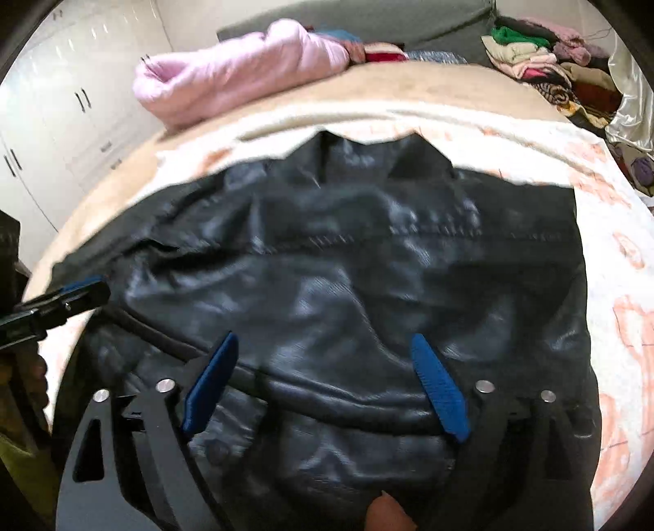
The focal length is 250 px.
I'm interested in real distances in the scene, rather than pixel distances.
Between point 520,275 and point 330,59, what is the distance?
3.735ft

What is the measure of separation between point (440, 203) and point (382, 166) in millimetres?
101

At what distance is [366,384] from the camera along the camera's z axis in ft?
0.40

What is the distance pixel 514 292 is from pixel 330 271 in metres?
0.12

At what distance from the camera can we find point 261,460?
10.5 centimetres

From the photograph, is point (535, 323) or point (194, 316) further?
point (194, 316)

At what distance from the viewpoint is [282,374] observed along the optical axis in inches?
5.22

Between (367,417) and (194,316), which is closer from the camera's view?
(367,417)

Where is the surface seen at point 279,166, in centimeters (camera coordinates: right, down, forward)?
(-5.2, -11.9, 27.2)

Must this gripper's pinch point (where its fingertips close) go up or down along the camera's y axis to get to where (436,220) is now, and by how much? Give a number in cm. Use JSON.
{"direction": "up", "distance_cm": 6.8}

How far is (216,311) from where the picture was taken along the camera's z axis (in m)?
0.17

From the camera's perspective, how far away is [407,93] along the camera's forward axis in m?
0.51

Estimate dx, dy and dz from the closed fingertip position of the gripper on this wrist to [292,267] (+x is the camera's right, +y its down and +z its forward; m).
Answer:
(-0.025, -0.037, 0.052)

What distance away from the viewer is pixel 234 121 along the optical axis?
61.3 centimetres

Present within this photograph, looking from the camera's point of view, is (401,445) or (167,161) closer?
(401,445)

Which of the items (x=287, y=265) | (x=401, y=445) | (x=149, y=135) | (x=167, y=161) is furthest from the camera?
(x=149, y=135)

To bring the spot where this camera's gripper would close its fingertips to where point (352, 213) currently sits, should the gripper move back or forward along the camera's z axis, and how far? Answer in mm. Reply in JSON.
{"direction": "forward", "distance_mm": 46}

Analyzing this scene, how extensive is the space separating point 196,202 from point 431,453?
0.33 meters

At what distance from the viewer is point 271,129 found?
0.40 metres

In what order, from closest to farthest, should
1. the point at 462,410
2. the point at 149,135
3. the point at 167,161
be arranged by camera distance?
the point at 462,410
the point at 167,161
the point at 149,135

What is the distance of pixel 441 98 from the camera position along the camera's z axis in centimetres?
45.8

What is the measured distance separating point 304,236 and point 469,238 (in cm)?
11.7

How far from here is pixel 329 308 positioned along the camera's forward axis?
15.7cm

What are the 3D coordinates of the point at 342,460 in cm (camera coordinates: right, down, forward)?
(0.9, 10.1, 10.3)

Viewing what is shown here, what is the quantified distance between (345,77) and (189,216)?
907 mm

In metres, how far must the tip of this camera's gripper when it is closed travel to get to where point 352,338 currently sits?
0.02

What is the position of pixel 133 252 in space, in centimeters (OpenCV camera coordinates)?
(-20.3, -1.7, 21.0)
